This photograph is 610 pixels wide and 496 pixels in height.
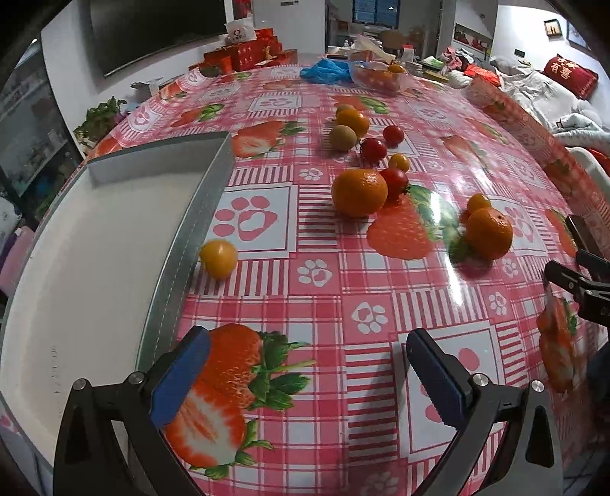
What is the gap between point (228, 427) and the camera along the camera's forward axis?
3.60 inches

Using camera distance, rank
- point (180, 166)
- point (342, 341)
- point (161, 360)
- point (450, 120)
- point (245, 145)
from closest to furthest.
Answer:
point (161, 360) < point (342, 341) < point (180, 166) < point (245, 145) < point (450, 120)

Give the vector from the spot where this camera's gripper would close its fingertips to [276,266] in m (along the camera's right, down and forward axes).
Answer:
(-0.018, -0.032, 0.011)

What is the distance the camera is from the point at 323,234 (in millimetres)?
155

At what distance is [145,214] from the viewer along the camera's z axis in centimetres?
16.8

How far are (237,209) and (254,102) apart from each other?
0.819 feet

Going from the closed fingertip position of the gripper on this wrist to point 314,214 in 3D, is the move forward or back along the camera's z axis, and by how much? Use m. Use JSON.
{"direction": "forward", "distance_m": 0.034}

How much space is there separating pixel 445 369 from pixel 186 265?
0.466 feet

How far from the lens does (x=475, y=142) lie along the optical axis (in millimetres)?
252

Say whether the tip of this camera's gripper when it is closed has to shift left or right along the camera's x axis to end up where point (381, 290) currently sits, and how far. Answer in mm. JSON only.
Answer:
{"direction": "right", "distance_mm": 43}

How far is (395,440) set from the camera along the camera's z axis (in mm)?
85

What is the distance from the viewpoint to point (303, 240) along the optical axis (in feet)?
0.499

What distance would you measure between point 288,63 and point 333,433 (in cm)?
315.5

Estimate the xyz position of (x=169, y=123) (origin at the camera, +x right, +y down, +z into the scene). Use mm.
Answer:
(-229, -230, 294)

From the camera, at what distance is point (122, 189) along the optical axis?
19.2 centimetres

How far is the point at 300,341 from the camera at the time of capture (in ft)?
0.385

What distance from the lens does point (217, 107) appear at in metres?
0.305

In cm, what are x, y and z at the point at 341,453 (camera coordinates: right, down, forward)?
(1.7, 9.2, 8.4)

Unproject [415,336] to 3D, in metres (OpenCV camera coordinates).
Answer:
(0.052, 0.036, 0.100)

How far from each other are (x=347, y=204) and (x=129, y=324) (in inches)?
6.41

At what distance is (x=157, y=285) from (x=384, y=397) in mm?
125

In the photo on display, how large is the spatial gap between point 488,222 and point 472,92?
2.082 feet

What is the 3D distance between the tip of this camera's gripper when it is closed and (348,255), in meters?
0.048

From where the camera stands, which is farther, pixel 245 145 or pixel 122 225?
pixel 245 145

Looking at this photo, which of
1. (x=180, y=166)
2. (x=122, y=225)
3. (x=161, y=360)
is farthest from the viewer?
(x=180, y=166)

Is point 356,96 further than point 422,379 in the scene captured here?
Yes

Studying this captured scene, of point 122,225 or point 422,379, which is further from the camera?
point 122,225
